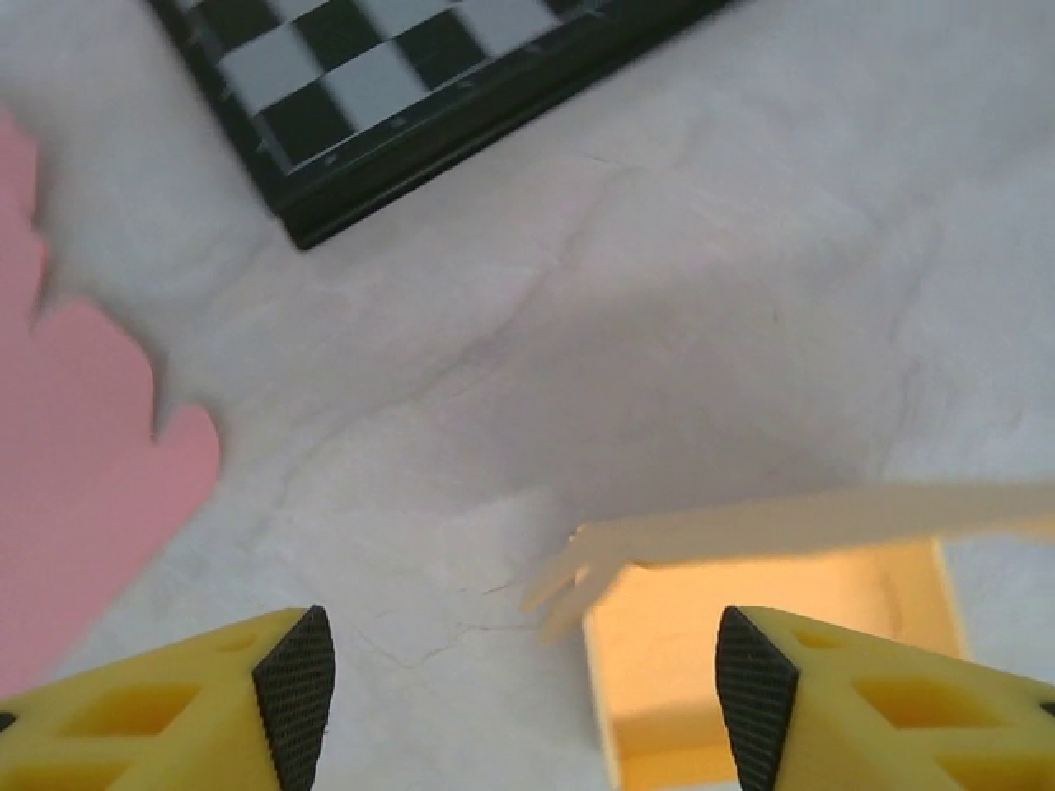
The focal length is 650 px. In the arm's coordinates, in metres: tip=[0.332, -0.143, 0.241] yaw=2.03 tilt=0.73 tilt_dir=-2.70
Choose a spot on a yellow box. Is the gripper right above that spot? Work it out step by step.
Yellow box: at (653, 627)
Where the gripper would land: (516, 599)
Gap right in the image ≈ 0.064 m
Gap up in the image ≈ -0.014 m
Image right, in the arm's axes = (cos(yaw), sin(yaw)) = (cos(2.03), sin(2.03)) = (-0.443, 0.896)
Image up, in the arm's axes = (-sin(yaw), cos(yaw)) = (-0.896, -0.443)
Move = gap right * image right + gap up * image up = 0.064 * (-0.443, 0.896) + (-0.014) * (-0.896, -0.443) = (-0.016, 0.064) m
Target = tip + move = (0.332, -0.143) + (-0.016, 0.064) = (0.316, -0.079) m
Length of the move = sqrt((-0.016)^2 + 0.064^2) = 0.066 m
Lined up (within 0.02 m)? 0.066 >= 0.02, so no
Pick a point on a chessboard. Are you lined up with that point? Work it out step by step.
Chessboard: at (346, 99)
Where the gripper would land: (516, 599)
Gap right in the image ≈ -0.084 m
Gap up in the image ≈ 0.245 m
Image right, in the arm's axes = (cos(yaw), sin(yaw)) = (cos(2.03), sin(2.03)) = (-0.443, 0.896)
Image up, in the arm's axes = (-sin(yaw), cos(yaw)) = (-0.896, -0.443)
Move = gap right * image right + gap up * image up = -0.084 * (-0.443, 0.896) + 0.245 * (-0.896, -0.443) = (-0.182, -0.184) m
Target = tip + move = (0.332, -0.143) + (-0.182, -0.184) = (0.150, -0.327) m
Length of the move = sqrt((-0.182)^2 + (-0.184)^2) = 0.259 m
Lined up (within 0.02 m)? 0.259 >= 0.02, so no
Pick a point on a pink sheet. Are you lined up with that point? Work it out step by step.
Pink sheet: at (96, 493)
Where the gripper would land: (516, 599)
Gap right in the image ≈ -0.211 m
Gap up in the image ≈ 0.052 m
Image right, in the arm's axes = (cos(yaw), sin(yaw)) = (cos(2.03), sin(2.03)) = (-0.443, 0.896)
Image up, in the arm's axes = (-sin(yaw), cos(yaw)) = (-0.896, -0.443)
Move = gap right * image right + gap up * image up = -0.211 * (-0.443, 0.896) + 0.052 * (-0.896, -0.443) = (0.047, -0.212) m
Target = tip + move = (0.332, -0.143) + (0.047, -0.212) = (0.379, -0.355) m
Length of the move = sqrt(0.047^2 + (-0.212)^2) = 0.217 m
Lined up (within 0.02 m)? 0.217 >= 0.02, so no
